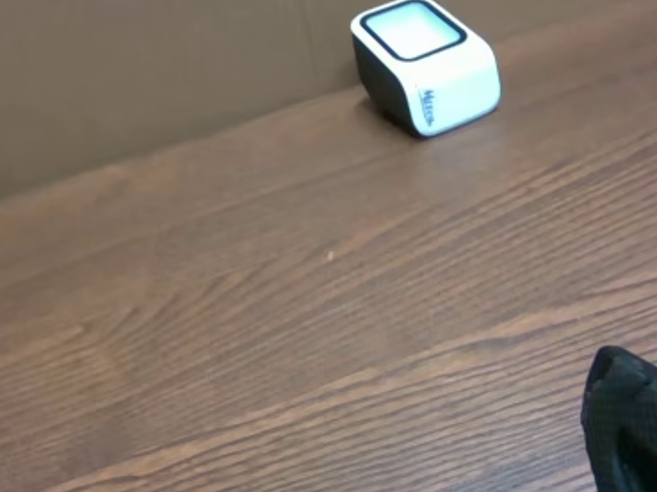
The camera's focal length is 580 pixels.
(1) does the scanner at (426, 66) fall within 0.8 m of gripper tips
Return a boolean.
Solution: true
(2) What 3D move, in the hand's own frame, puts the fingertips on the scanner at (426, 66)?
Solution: right: 0.132 m; down: 0.061 m; forward: 0.406 m
